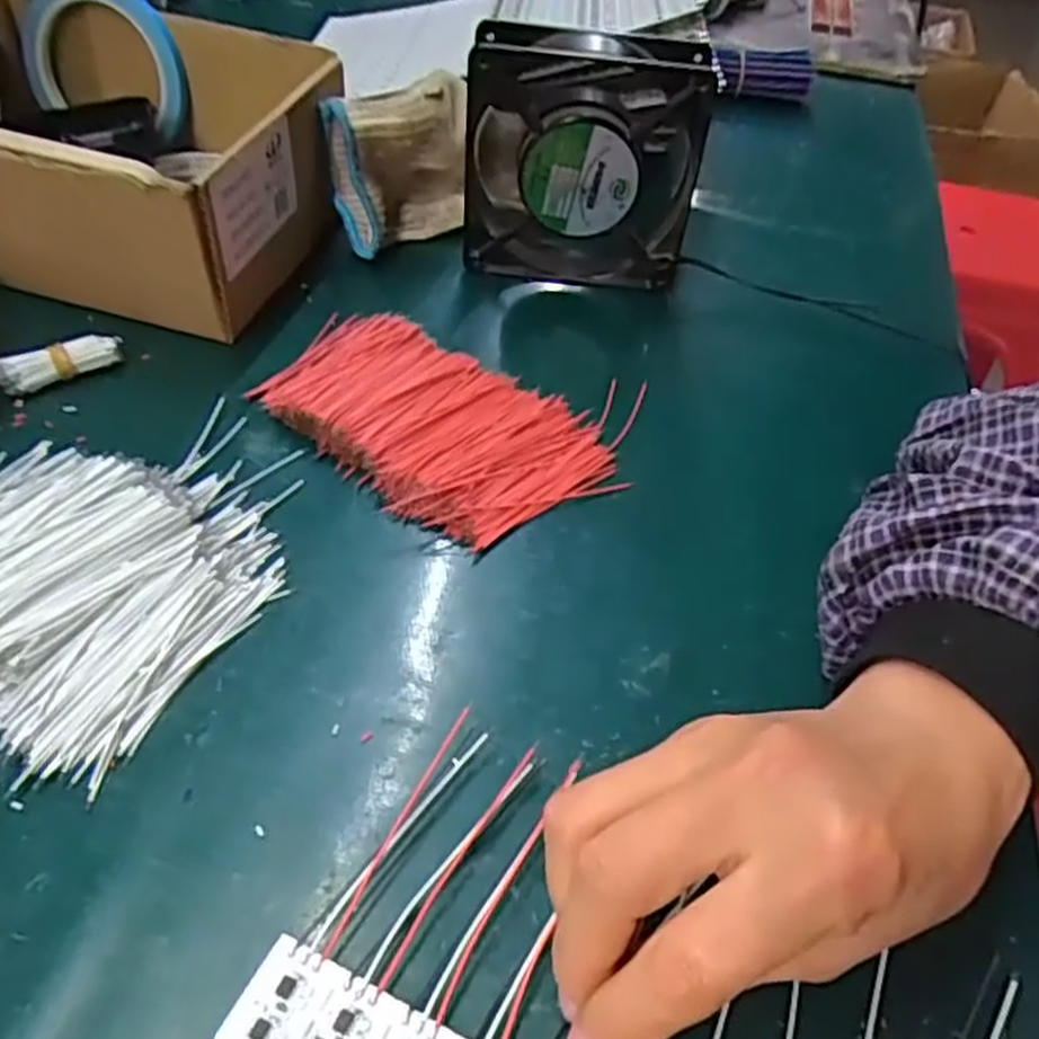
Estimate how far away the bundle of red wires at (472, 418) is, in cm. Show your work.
Opposite edges: (261, 383), (627, 487)
Physical size ≈ 17.4 cm
Size in pixels = √((627 - 261)² + (487 - 383)²) = 380 px
Focal length ≈ 850 px
Depth = focal length · physical size / size in pixels = 850 · 17.4 / 380 = 38.9 cm
